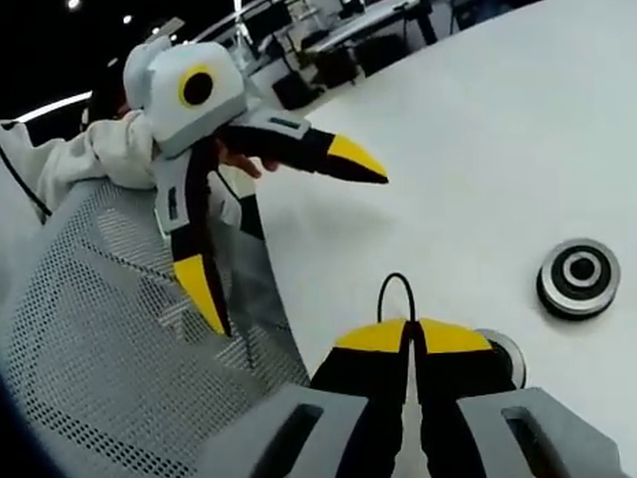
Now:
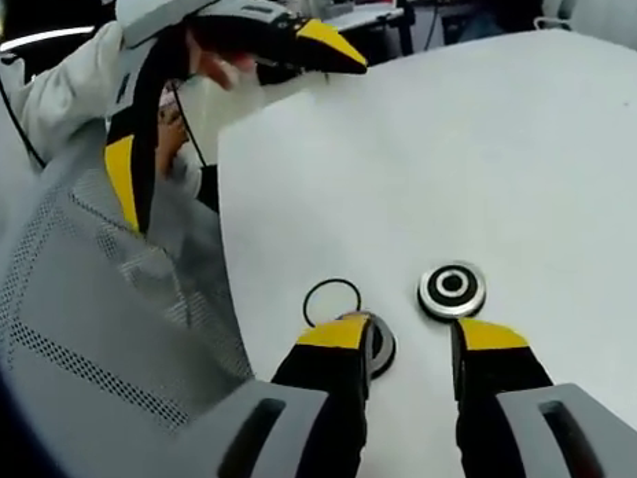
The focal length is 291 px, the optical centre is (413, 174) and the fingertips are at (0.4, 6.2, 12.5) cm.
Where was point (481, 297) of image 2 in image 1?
[614, 285]
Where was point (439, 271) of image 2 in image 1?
[564, 254]
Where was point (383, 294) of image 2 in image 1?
[493, 295]
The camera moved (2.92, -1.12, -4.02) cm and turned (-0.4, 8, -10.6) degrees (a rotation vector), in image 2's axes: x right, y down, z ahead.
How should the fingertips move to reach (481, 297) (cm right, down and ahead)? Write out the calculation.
In image 1: (614, 285)
Lens distortion: too large to triangulate
Estimated depth ≈ 16.3 cm
Right of the camera ≈ 4.1 cm
Down from the camera ≈ 7.5 cm
From the fingertips = (right, down, depth) - fingertips = (4.1, 7.5, 16.3) - (0.4, 6.2, 12.5) = (3.7, 1.3, 3.8) cm
Between the fingers? no
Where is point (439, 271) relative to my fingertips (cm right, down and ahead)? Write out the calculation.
In image 1: (564, 254)
Lens distortion: too large to triangulate
Estimated depth ≈ 18.0 cm
Right of the camera ≈ 1.7 cm
Down from the camera ≈ 6.2 cm
From the fingertips = (right, down, depth) - fingertips = (1.7, 6.2, 18.0) - (0.4, 6.2, 12.5) = (1.3, 0.0, 5.5) cm
Between the fingers? no
